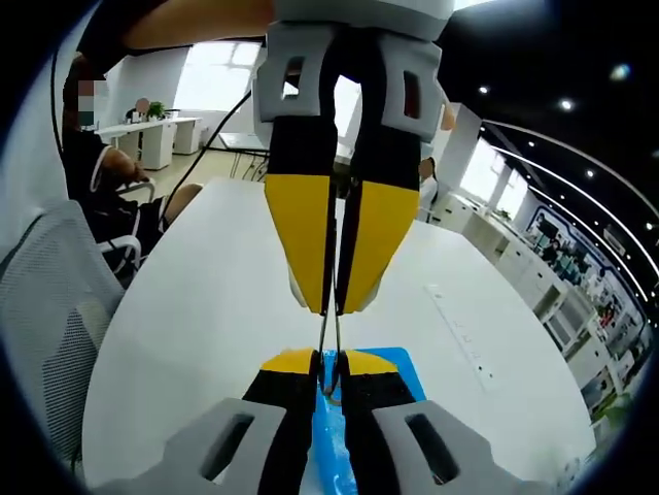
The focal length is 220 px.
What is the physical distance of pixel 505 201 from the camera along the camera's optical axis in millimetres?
4464

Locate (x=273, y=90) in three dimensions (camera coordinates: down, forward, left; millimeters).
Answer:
(-59, 61, 21)

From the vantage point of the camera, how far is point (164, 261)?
28.2cm

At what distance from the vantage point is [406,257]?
22.24 inches

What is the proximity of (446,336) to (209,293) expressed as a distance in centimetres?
41.0

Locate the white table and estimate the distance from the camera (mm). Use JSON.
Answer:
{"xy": [186, 341], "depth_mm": 201}

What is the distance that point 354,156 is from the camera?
0.071 m

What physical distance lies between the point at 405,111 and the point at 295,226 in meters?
0.059

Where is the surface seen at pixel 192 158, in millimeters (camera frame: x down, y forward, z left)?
(-1693, 3076, 2530)

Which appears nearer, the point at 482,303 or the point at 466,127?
the point at 482,303

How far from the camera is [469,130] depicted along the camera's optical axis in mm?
3250

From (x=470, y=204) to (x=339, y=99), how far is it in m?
2.988

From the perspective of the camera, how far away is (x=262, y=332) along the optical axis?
256mm

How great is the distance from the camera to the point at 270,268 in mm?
363

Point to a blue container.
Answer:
(401,372)

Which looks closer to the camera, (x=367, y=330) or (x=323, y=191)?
(x=323, y=191)

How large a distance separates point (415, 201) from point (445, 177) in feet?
15.224

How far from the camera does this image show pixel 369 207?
6.6cm

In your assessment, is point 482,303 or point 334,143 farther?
point 482,303
